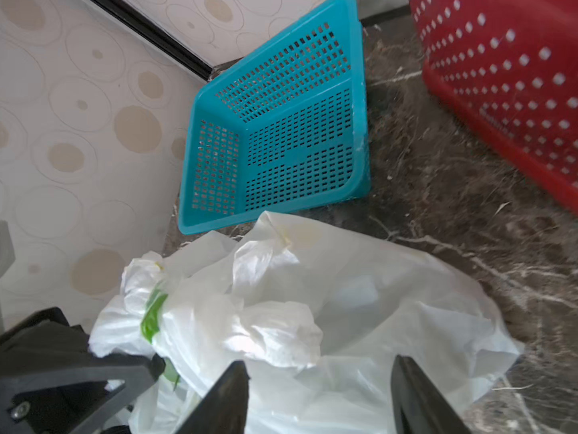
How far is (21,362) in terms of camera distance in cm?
16.1

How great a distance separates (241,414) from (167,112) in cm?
80.9

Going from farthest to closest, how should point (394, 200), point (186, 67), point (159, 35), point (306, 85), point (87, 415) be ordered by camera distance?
point (186, 67)
point (159, 35)
point (306, 85)
point (394, 200)
point (87, 415)

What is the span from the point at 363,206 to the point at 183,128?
24.53 inches

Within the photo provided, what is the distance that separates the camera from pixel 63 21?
0.608m

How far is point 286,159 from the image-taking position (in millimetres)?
494

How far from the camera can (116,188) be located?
70.7 cm

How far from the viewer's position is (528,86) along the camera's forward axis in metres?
0.166

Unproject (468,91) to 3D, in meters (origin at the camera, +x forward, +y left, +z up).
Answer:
(0.248, -0.179, 0.117)

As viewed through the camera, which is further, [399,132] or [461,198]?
[399,132]

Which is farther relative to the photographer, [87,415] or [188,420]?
[87,415]

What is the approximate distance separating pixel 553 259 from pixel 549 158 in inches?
3.76

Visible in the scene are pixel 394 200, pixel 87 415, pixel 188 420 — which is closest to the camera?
pixel 188 420

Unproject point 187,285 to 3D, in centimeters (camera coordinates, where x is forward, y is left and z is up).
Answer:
(15.8, 5.6, -3.6)

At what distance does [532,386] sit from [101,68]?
901 millimetres

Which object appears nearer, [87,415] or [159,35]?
[87,415]

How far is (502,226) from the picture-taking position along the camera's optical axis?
0.864 feet

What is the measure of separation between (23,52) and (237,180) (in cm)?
45.3

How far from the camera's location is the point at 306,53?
414mm

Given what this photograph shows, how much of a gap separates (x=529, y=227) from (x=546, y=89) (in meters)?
0.151

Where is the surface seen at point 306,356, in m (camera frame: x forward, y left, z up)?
(0.125, -0.009, -0.061)

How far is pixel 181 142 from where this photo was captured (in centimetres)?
80.3

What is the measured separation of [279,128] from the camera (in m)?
0.524
